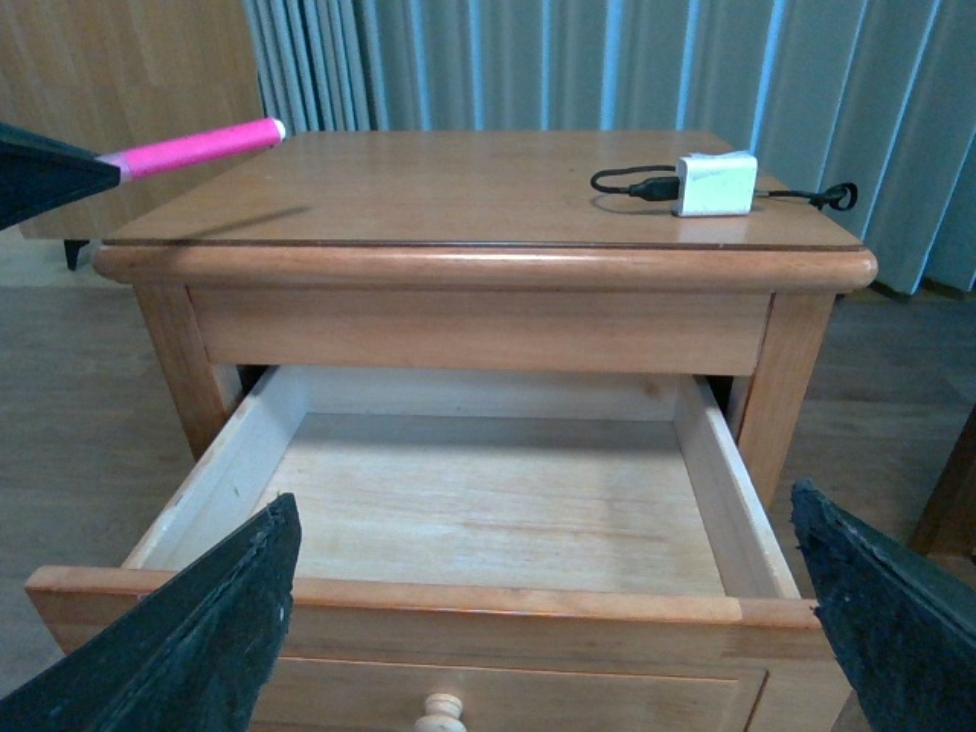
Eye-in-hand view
Prompt: How far is the drawer at pixel <488, 511> displaced vertically from the end effector's aim, in the end effector frame in centimetres?
Response: Looks like 24.2cm down.

Prompt: What is the projected distance from the fingertips to the drawer at pixel <488, 511> along the approach direction in centimetres?
Response: I'd say 26.1cm.

